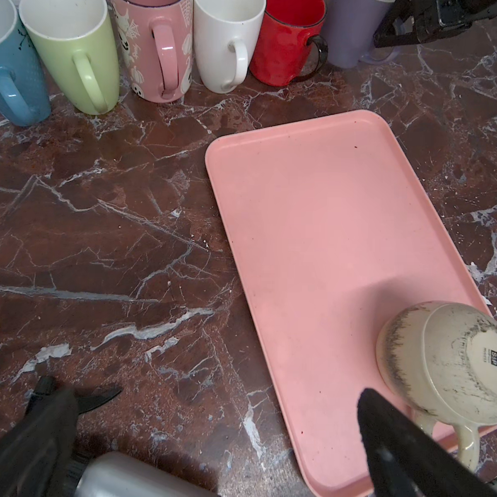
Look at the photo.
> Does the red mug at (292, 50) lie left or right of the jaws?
right
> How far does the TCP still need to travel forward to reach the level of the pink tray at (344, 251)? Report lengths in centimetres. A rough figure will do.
~24 centimeters
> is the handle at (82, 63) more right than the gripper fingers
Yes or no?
no
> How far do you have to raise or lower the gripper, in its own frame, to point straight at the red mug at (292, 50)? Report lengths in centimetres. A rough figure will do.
up: 14 centimeters
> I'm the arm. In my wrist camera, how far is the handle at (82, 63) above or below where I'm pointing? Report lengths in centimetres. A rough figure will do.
up: 12 centimeters
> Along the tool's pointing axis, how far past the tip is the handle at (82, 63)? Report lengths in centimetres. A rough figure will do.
~26 centimeters
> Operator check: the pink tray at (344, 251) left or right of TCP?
right
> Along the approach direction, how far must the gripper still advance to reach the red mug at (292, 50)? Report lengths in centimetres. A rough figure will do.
~36 centimeters
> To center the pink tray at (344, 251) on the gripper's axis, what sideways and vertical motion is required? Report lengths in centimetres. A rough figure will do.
right: 15 centimeters, down: 7 centimeters
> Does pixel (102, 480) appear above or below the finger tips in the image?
below
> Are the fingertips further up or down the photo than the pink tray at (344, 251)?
down
